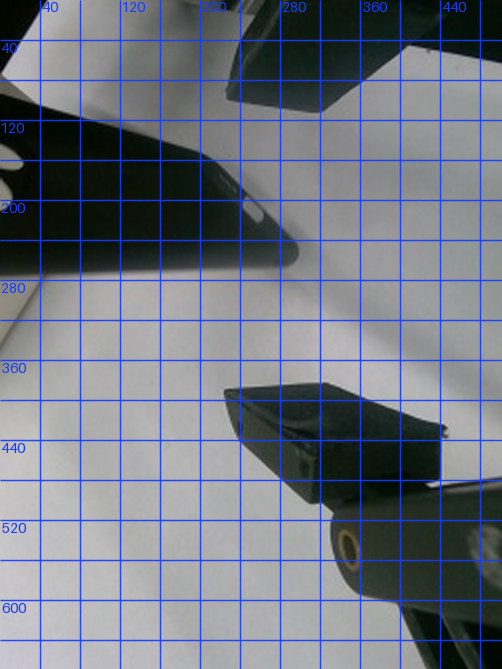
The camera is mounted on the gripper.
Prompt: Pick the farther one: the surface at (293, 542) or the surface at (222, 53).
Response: surface at (222, 53)

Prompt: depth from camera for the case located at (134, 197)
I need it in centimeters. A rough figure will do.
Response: 16

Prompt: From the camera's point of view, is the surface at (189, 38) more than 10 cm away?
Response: Yep.

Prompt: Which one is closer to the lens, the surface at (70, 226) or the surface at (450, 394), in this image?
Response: surface at (70, 226)

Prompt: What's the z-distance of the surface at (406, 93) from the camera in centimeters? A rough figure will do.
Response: 22

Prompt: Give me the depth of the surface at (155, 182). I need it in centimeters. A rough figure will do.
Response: 17

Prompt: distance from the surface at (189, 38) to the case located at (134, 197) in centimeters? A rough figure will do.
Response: 23

